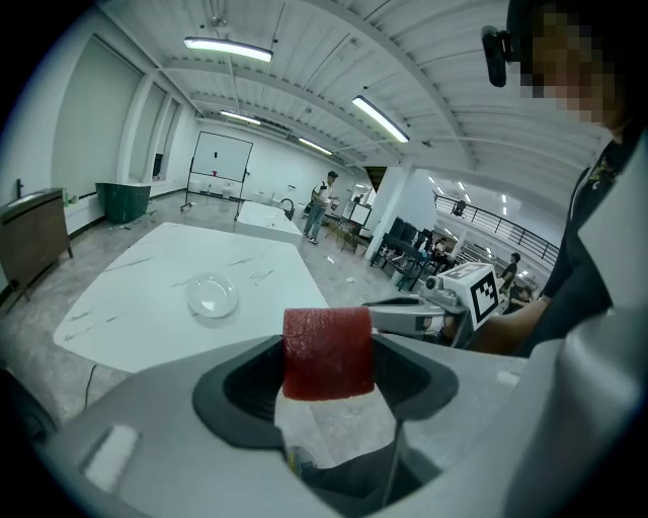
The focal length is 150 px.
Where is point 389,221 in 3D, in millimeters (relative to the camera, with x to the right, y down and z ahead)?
(1650, -1021, 3722)

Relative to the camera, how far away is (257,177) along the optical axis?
4.870 m

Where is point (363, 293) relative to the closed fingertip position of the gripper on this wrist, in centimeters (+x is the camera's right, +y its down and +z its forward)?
(59.3, 47.5, 221.1)

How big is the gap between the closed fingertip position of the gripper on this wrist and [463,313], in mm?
175

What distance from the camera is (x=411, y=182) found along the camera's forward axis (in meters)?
3.392

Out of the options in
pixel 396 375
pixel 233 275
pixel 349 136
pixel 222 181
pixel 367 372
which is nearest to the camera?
pixel 396 375

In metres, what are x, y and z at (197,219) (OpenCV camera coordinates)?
(-2.693, -0.874, 2.612)

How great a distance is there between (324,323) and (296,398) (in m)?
0.054

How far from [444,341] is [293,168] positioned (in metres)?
6.222

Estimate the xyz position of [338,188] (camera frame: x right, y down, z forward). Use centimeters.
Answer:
(47.3, -260.1, 520.8)

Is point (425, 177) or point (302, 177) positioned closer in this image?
point (425, 177)

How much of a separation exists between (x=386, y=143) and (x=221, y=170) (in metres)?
3.974

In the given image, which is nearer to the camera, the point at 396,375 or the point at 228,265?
the point at 396,375

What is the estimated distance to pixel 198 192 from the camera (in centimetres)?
425.3

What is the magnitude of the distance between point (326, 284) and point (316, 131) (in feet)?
15.157

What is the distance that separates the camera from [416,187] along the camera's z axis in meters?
3.737

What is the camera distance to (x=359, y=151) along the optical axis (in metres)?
4.273

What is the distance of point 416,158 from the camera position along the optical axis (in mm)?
2981

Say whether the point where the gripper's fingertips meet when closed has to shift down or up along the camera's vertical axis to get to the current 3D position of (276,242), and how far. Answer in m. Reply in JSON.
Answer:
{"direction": "up", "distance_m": 0.155}

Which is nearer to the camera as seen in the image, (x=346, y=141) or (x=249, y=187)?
(x=346, y=141)

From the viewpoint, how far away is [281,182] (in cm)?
523.5

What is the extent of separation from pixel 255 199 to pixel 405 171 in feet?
16.324

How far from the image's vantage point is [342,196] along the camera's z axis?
536.1 centimetres

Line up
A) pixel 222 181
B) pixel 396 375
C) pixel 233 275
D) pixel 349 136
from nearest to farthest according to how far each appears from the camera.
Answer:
pixel 396 375 → pixel 233 275 → pixel 349 136 → pixel 222 181

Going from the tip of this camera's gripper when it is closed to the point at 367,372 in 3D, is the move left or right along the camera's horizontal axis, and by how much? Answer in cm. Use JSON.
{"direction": "right", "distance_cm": 1.9}

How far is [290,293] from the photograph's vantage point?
19.03 inches

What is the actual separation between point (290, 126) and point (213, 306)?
5223mm
